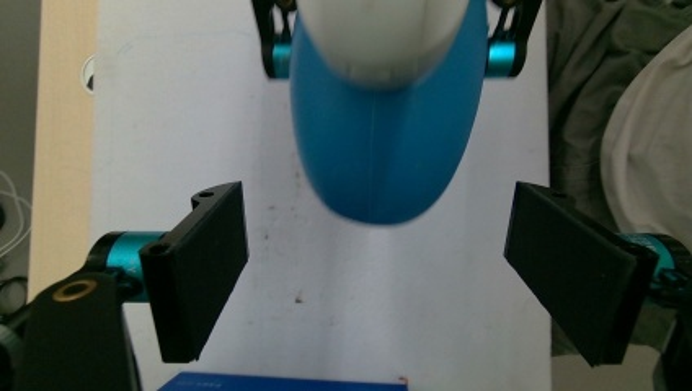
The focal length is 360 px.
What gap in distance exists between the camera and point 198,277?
0.255 feet

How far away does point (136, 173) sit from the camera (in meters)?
0.40

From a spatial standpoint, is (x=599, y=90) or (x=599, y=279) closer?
(x=599, y=279)

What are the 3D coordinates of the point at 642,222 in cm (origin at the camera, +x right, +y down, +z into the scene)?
(30.3, 2.7, 35.9)

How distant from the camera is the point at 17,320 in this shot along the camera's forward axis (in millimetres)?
63

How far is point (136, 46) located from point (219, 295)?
426 mm

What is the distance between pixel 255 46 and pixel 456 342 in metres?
0.38

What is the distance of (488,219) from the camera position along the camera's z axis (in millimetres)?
364

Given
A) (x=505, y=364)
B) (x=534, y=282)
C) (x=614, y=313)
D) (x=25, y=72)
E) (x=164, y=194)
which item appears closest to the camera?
(x=614, y=313)

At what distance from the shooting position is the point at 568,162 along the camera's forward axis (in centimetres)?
40.5

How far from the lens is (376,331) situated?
367 millimetres

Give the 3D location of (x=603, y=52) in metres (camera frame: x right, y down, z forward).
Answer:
(0.290, -0.162, 0.397)

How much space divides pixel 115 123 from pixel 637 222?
1.888 feet

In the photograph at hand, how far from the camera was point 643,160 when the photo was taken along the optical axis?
13.94 inches

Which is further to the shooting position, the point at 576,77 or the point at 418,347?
the point at 576,77

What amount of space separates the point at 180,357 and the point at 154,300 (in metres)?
0.01

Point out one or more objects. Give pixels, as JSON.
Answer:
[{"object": "bottle", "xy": [379, 139]}]

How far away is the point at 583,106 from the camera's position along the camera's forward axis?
401mm
